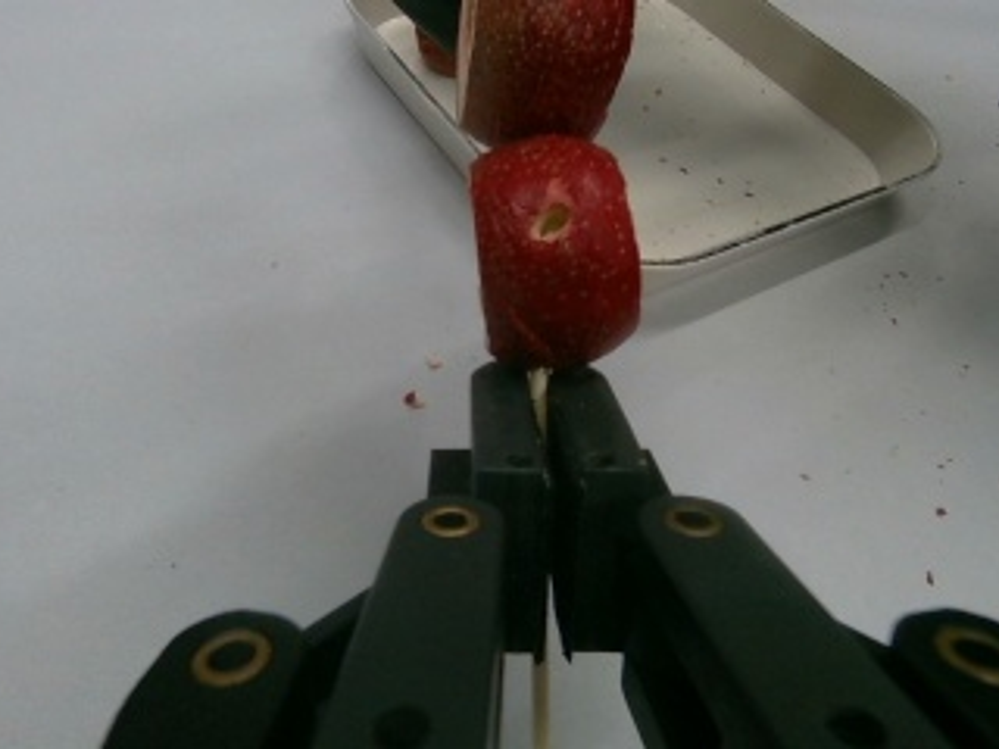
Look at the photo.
Q1. What's the straight distance from the red fruit slice at pixel column 557, row 238 over to the tray at pixel column 757, row 135? In cm, please.
A1. approx. 17 cm

Q2. The red fruit slice at pixel column 557, row 238 — how wide is it in reality? In cm, please.
A2. approx. 2 cm

Q3. Longest visible extent of the red fruit slice at pixel column 557, row 238? In cm, please.
A3. approx. 3 cm

Q4. At what distance from the camera does the red fruit slice at pixel column 557, row 238 appear? In cm, please.
A4. approx. 9 cm

